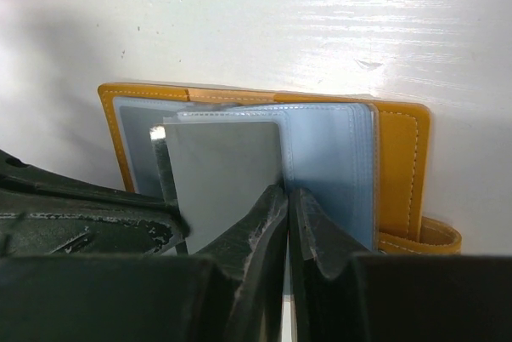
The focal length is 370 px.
Left or right of the claw is the glossy grey card at (219,157)?
left
From this vantage point, how far off is the glossy grey card at (219,157), in cm? Roughly is fine. Digits only.
16
